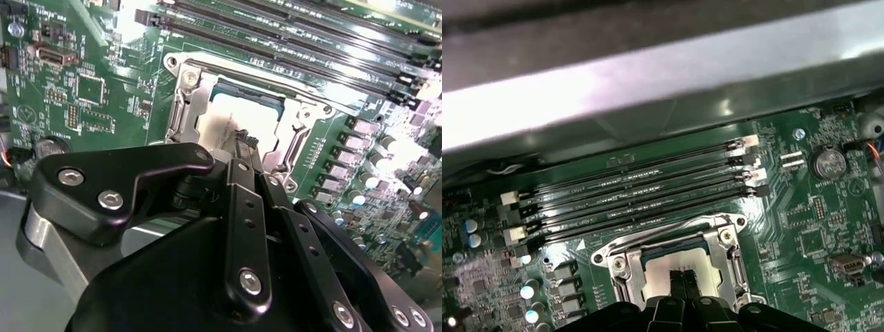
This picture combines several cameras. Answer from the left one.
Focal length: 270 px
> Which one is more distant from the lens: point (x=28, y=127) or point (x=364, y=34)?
That's point (x=28, y=127).
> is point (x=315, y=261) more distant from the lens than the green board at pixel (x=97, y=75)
No.
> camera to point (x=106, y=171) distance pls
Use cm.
Close to 8.2 centimetres.
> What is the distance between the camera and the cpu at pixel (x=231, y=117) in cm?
Estimated at 15.9 centimetres.
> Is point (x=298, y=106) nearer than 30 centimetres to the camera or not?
Yes.
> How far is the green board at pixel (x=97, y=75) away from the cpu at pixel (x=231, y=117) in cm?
Somewhere around 8.3 centimetres.
